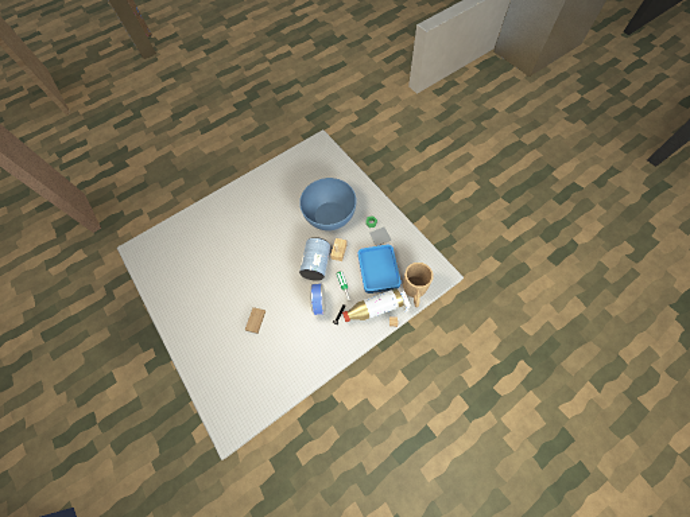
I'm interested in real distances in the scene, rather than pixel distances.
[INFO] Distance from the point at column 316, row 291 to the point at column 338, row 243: 192 millimeters
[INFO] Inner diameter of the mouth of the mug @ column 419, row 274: 66 millimeters
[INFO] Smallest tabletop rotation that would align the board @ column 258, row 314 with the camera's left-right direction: 76 degrees
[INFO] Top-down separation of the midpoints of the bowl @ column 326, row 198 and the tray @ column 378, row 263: 244 millimeters
